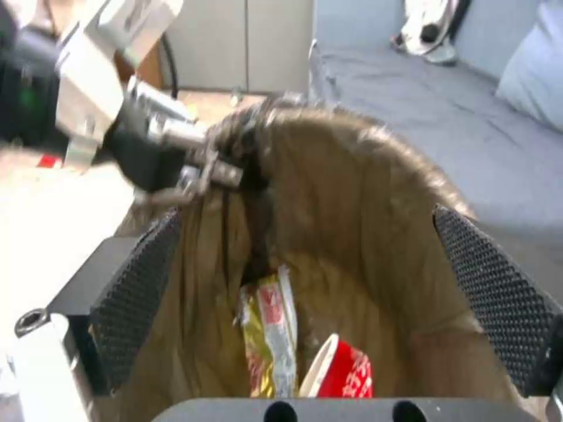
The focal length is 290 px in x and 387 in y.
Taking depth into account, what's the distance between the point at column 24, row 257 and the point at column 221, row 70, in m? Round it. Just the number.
1.43
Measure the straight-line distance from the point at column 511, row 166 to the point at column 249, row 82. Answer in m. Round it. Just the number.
1.64
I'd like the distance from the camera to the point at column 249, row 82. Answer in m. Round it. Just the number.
1.95
